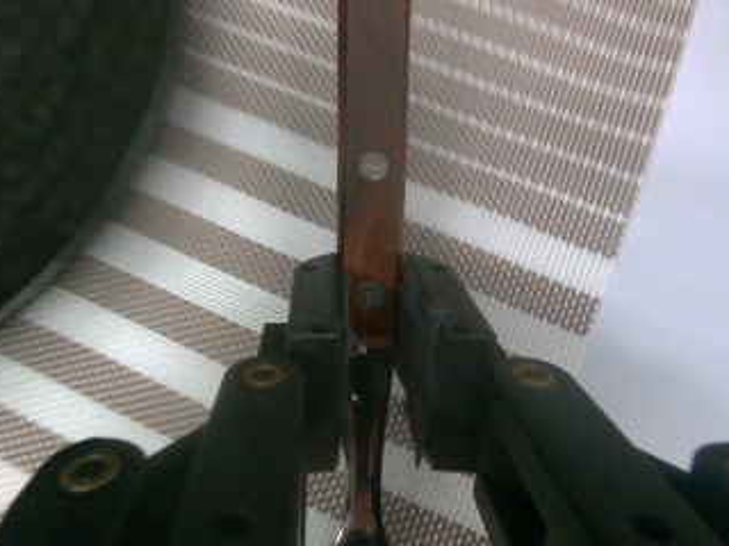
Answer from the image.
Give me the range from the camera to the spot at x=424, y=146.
0.14 meters, roughly.

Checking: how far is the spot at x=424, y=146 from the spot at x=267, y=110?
It comes to 0.05 meters.

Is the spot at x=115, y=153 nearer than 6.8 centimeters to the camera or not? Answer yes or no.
no

